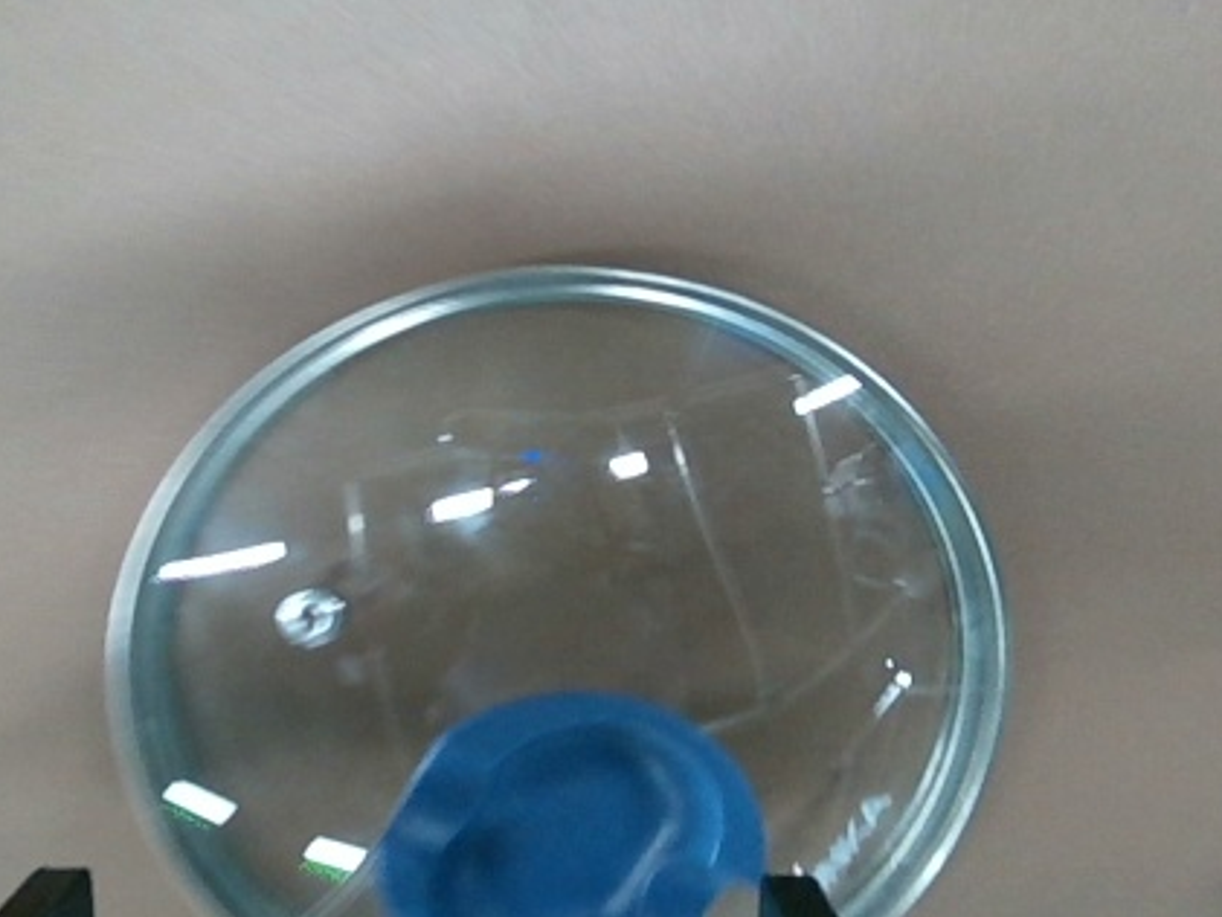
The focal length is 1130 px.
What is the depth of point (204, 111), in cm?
19.1
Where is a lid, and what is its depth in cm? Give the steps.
Position in the image: (552, 549)
Endpoints: (195, 895), (925, 426)
Span in the image = sqrt((925 - 195)^2 + (895 - 426)^2) = 868 px
Real span ≈ 17.9 cm
Depth = focal length * real span / span in the image = 1130 * 17.9 / 868 = 23.3 cm
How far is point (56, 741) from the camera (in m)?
0.23
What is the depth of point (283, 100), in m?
0.19
